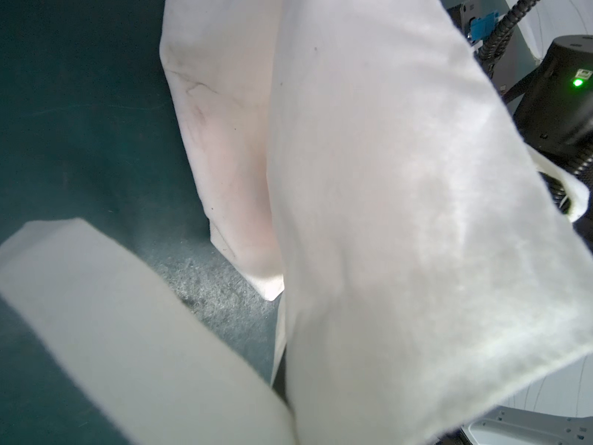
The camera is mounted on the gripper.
Operator: distance camera point 133,220
Robot: About 20.8 centimeters.
Operator: Range to point 9,46?
Robot: Maybe 15.4 centimeters.
Operator: Need the closer of point 55,33 and point 257,351 to the camera.
Robot: point 55,33
Operator: Quick one: depth of point 12,124?
Robot: It's about 16.2 centimeters away.
Operator: I'm wondering how far point 9,46 is from point 257,351.
Robot: Roughly 31.5 centimeters in a straight line.
Operator: please estimate depth for point 135,70
Robot: Somewhere near 18.8 centimeters.
Operator: Is the camera more than 9 centimeters away from point 176,137? Write 1 for yes and 0 for no.
Robot: 1
Operator: Distance from point 55,33 to point 176,137?
Robot: Around 8.8 centimeters, point to point.
